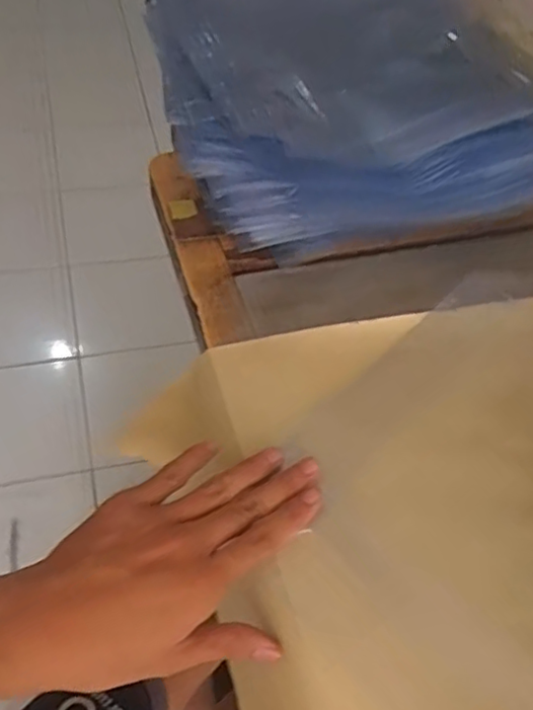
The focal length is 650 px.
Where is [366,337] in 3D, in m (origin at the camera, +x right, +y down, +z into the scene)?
(0.069, -0.012, 0.452)

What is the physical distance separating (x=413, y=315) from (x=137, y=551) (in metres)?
0.26

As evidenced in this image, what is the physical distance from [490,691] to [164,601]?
17.4cm

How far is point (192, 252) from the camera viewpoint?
497 mm

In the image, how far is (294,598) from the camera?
33.9cm

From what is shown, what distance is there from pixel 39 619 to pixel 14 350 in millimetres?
1288

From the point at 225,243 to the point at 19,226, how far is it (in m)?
1.45

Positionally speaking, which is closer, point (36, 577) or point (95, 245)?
point (36, 577)

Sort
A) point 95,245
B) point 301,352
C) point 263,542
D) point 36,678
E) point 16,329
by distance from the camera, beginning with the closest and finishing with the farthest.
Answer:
point 36,678, point 263,542, point 301,352, point 16,329, point 95,245

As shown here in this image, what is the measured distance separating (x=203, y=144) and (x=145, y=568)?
0.29 meters

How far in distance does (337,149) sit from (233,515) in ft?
0.94

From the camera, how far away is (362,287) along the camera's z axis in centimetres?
48.9

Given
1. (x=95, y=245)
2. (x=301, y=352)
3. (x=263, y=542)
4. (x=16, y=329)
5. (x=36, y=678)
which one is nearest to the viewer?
(x=36, y=678)

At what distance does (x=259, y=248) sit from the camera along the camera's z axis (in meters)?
0.49

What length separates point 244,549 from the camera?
335mm

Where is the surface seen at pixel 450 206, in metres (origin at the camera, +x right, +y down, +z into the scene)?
(0.146, -0.117, 0.518)

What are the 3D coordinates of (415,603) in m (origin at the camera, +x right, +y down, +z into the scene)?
(0.083, 0.138, 0.354)

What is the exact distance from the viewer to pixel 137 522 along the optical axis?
0.33 meters

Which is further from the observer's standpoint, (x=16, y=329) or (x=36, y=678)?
(x=16, y=329)

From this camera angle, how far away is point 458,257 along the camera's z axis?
521 millimetres

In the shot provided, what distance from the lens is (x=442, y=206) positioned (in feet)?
1.70

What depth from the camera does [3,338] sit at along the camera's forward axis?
1492mm

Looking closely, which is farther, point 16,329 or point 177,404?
point 16,329
